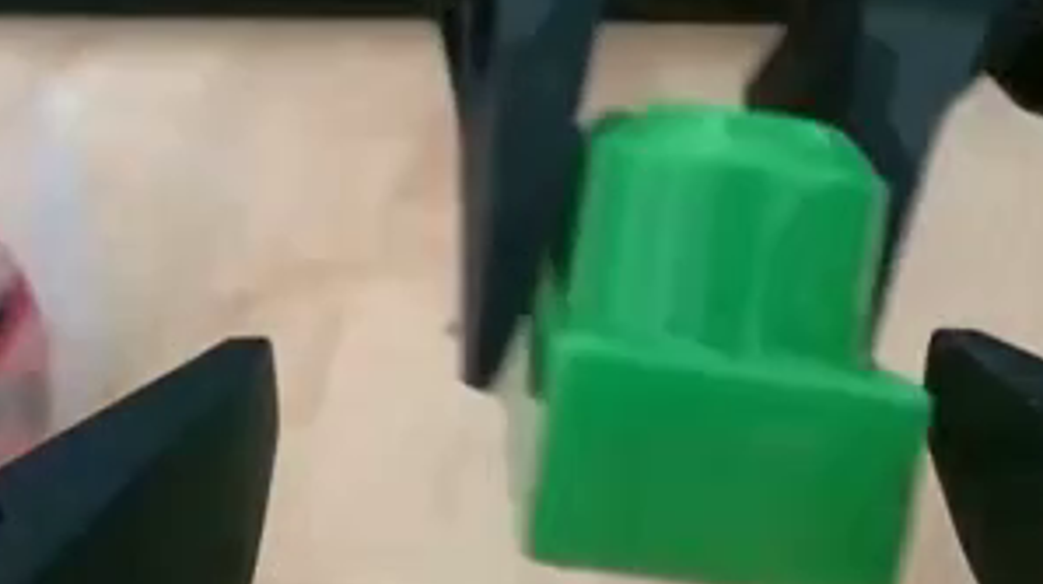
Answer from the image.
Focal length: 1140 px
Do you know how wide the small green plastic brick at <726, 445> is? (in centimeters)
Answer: 3.3 centimeters
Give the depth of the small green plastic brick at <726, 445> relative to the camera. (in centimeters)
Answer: 10.4 centimeters
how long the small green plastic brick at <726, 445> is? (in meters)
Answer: 0.046 meters
